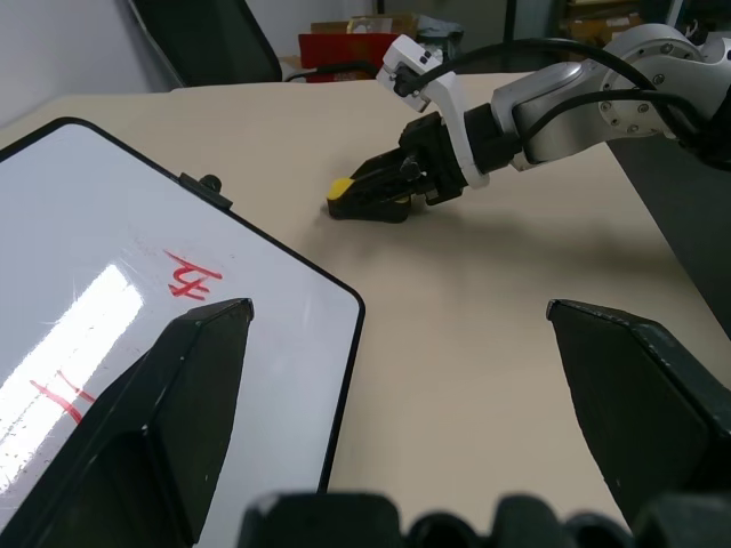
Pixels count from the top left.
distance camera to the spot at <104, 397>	6.2 centimetres
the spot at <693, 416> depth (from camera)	6.0 centimetres
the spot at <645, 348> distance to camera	7.0 centimetres
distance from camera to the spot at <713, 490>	5.9 centimetres
